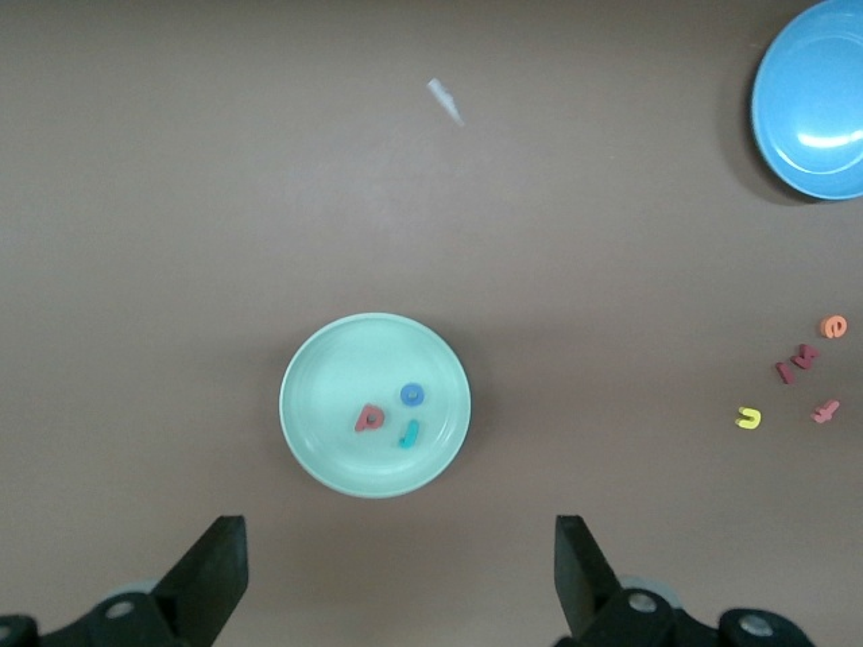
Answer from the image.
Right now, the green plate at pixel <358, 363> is 0.400 meters from the gripper tips.
